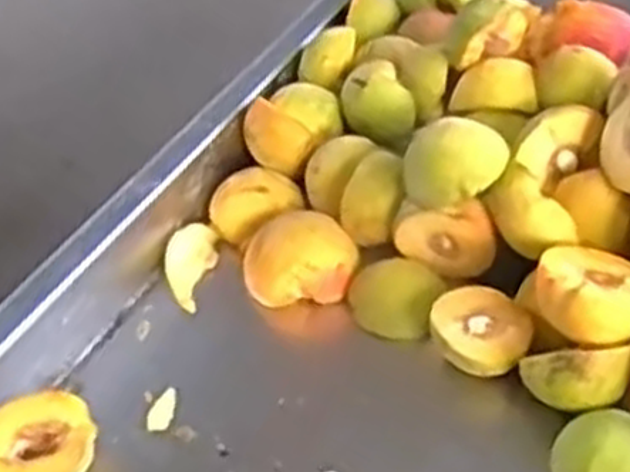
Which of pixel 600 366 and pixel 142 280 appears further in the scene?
pixel 142 280

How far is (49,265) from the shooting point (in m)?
0.603

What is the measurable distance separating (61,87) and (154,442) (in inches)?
58.58

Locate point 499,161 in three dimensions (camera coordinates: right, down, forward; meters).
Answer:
(0.104, -0.042, 0.589)

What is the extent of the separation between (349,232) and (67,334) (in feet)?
0.558

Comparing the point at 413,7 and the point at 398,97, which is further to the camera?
the point at 413,7

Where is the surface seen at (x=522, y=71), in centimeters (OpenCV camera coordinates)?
(13.0, -10.3, 65.4)

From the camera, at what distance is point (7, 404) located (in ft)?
1.835

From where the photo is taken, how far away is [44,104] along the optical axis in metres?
1.907

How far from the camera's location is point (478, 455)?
0.527 m

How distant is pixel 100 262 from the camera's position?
2.030 feet

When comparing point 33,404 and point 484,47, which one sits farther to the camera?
point 484,47

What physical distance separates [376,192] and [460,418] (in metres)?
0.151

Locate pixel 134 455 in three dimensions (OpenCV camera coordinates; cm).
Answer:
(-9.4, 11.6, 56.2)

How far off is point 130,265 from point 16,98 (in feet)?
4.271

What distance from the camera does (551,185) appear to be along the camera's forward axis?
0.608 m

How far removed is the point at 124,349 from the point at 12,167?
126.0cm

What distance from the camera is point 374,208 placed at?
63.0cm

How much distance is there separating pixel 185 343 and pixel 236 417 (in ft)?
0.231

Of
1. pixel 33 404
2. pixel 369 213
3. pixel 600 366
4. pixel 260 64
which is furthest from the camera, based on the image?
pixel 260 64

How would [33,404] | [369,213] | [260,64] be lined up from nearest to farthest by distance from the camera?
[33,404] < [369,213] < [260,64]

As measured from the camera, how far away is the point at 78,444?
0.530m

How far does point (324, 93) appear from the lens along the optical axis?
0.716 m
